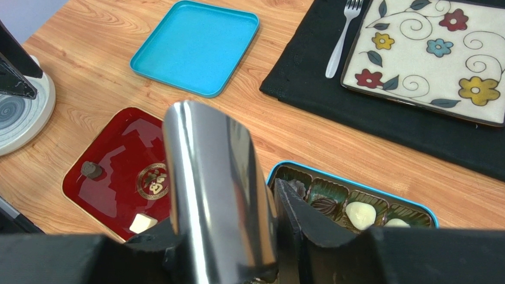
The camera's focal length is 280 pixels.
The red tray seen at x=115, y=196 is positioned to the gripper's left.
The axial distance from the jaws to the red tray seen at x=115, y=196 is 12.4 centimetres.
